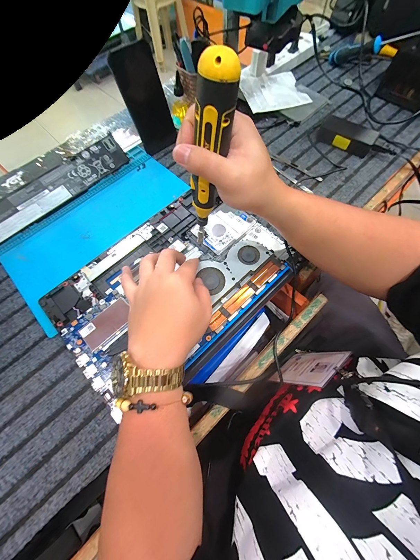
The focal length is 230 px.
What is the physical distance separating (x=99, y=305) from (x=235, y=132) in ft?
0.964

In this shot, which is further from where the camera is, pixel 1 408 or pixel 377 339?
pixel 377 339

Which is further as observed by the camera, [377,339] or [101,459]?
[377,339]

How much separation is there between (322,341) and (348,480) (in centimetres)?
29.8

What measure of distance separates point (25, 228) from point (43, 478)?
39.8 centimetres

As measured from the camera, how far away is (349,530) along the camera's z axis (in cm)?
18.3

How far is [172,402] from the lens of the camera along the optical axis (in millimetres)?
231

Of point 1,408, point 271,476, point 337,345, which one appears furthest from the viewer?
point 337,345

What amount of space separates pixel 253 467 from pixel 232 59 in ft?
1.395

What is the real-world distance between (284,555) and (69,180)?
1.939 feet

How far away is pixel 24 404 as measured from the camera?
1.037 ft

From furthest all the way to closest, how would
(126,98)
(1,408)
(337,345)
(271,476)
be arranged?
(337,345) → (126,98) → (1,408) → (271,476)

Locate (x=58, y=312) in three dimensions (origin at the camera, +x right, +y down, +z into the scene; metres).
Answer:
(-0.227, 0.048, 0.346)

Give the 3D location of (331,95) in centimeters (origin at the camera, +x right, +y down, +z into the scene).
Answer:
(29.2, -44.3, 55.7)

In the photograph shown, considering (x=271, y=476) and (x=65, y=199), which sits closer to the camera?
(x=271, y=476)

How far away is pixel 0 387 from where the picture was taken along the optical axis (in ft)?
1.074

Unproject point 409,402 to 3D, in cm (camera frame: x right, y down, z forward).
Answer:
(19.7, 12.1, 22.9)

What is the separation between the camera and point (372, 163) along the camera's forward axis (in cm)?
46.4

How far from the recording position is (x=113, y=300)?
0.355 m

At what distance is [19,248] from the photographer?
41.9cm

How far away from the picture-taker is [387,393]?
9.67 inches

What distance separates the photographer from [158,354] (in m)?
0.233

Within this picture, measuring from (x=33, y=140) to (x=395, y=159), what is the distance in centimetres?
268.1
